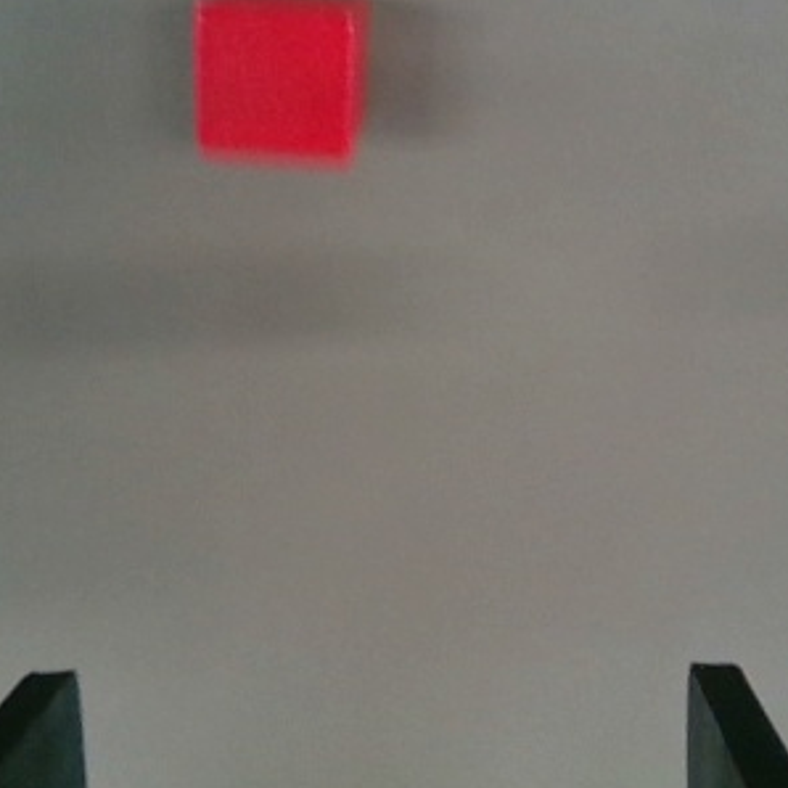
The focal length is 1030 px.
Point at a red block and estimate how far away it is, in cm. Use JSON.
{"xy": [281, 75], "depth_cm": 31.7}
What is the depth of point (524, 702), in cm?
48.4
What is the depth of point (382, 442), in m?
0.42
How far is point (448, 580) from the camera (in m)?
0.45
